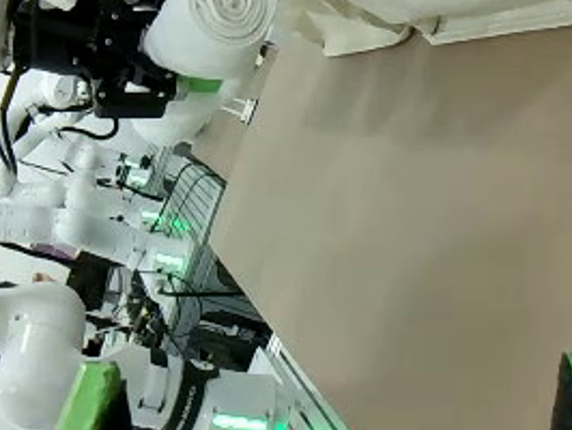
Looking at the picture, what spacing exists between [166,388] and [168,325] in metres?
1.213

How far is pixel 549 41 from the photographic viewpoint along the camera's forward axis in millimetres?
481

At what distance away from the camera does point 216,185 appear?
7.823ft

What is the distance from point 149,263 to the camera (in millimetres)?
2376

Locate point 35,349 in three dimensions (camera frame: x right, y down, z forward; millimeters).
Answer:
(-328, 176, 972)

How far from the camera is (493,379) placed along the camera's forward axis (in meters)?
0.422

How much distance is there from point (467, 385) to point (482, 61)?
0.249 meters

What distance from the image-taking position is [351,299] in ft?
2.116

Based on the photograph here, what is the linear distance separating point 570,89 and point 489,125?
8.9 centimetres

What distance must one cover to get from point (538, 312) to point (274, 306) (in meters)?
0.442

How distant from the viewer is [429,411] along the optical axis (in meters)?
0.476

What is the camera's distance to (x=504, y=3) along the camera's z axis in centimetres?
47.8

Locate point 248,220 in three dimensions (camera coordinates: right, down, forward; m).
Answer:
(-0.051, 0.007, 1.047)

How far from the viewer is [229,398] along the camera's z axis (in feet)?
3.616

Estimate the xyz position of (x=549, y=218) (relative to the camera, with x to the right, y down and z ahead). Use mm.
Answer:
(149, 3, 424)

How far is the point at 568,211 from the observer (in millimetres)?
407
